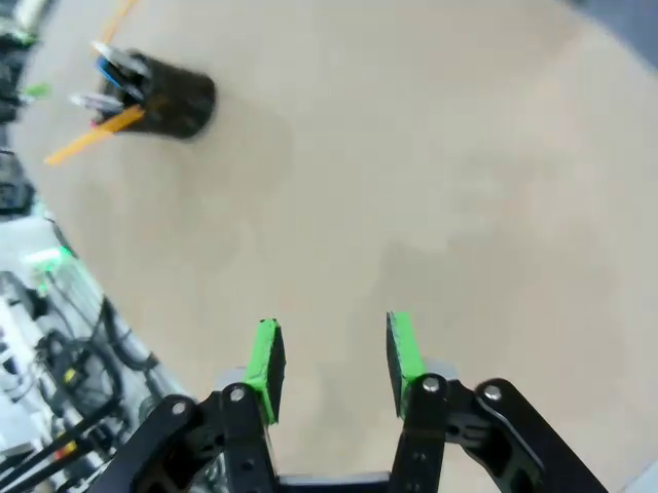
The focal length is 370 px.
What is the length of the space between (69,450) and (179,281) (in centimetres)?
71.9

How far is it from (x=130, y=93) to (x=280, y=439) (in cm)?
41.2

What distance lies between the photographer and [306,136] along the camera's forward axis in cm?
33.2

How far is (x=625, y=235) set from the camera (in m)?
0.244

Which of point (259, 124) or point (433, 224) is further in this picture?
point (259, 124)

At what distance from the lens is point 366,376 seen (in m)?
0.345

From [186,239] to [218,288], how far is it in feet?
0.219

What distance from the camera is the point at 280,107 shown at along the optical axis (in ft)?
1.107

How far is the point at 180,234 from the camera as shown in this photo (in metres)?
0.400

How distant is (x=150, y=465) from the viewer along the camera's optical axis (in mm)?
78

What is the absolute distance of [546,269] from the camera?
0.274m

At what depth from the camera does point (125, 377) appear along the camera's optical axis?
0.697 meters

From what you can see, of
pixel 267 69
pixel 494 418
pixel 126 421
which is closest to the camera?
pixel 494 418

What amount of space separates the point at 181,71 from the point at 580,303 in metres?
0.425

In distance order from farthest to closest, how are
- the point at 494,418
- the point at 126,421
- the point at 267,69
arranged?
the point at 126,421 → the point at 267,69 → the point at 494,418

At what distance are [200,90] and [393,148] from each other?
7.95 inches

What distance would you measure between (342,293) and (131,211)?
29.4 cm

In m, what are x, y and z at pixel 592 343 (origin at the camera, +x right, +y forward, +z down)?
(0.231, 0.265, 0.078)

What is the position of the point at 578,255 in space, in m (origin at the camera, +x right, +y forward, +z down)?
(0.206, 0.262, 0.000)

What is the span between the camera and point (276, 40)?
33.1cm

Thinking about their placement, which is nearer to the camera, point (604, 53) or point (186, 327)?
point (604, 53)

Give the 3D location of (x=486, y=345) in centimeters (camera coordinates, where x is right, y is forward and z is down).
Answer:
(13.7, 30.1, 7.9)

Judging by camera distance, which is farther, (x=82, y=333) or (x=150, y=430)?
(x=82, y=333)
